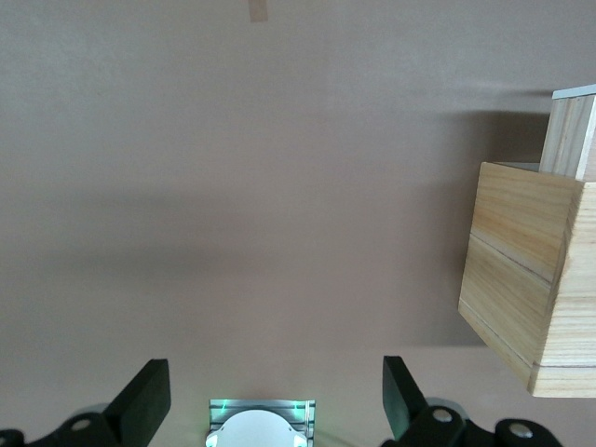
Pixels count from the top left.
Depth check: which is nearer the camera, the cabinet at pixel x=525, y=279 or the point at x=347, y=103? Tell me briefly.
The cabinet at pixel x=525, y=279 is nearer the lens.

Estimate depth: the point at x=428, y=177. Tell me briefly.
The camera is 55.4cm from the point at x=428, y=177.

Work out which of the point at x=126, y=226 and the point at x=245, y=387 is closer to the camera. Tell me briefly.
The closer one is the point at x=126, y=226.

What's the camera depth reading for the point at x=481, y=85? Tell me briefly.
51.7cm or so.

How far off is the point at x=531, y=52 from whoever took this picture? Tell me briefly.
About 50.6cm from the camera.

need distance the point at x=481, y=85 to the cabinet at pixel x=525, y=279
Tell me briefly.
They're about 28.2cm apart.

